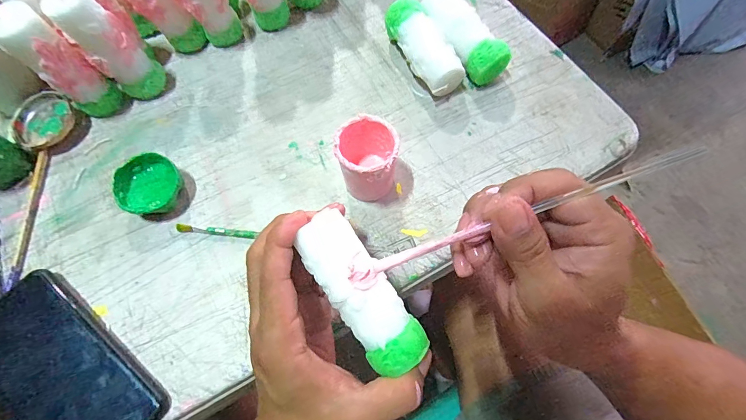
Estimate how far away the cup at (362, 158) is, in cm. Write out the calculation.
Opposite edges: (365, 113), (365, 202)
Physical size ~ 7.5 cm
Apparent size = 202 - 113 = 89 px
Focal length ~ 360 px
Depth = focal length * physical size / apparent size = 360 * 7.5 / 89 = 30.3 cm
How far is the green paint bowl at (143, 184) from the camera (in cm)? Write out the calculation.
Opposite edges: (112, 184), (183, 184)
Physical size ~ 6.4 cm
Apparent size = 183 - 112 = 71 px
Depth = focal length * physical size / apparent size = 360 * 6.4 / 71 = 32.5 cm
